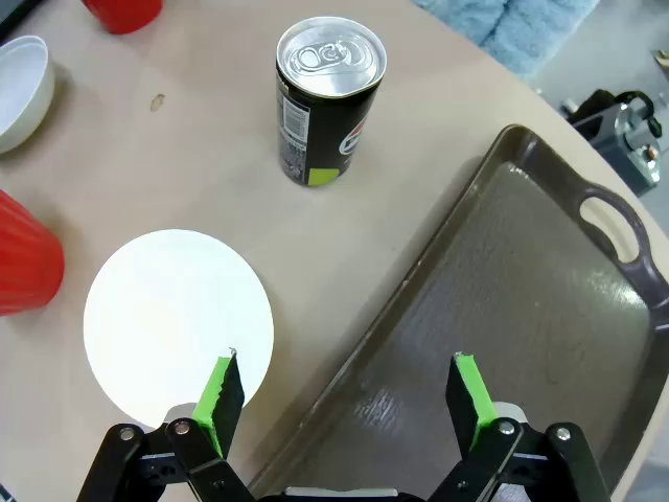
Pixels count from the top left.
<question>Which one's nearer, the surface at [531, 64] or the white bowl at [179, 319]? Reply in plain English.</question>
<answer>I'd say the white bowl at [179, 319].</answer>
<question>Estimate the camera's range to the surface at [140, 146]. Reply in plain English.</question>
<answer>It's about 256 mm away.</answer>
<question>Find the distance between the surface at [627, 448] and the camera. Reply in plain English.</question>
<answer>Approximately 247 mm.</answer>
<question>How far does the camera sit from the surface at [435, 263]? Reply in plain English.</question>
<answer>The depth is 265 mm.</answer>
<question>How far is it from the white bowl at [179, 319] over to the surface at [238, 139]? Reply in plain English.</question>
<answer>Just about 140 mm.</answer>
